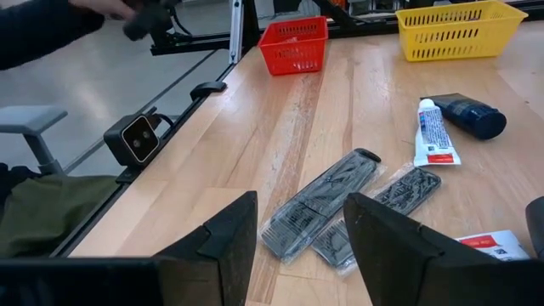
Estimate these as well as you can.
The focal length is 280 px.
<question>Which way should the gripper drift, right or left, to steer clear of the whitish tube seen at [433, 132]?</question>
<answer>Left.</answer>
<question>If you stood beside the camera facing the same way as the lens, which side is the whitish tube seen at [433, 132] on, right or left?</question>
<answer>Right.</answer>
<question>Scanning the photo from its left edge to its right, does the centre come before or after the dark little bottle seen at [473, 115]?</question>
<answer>Before.</answer>
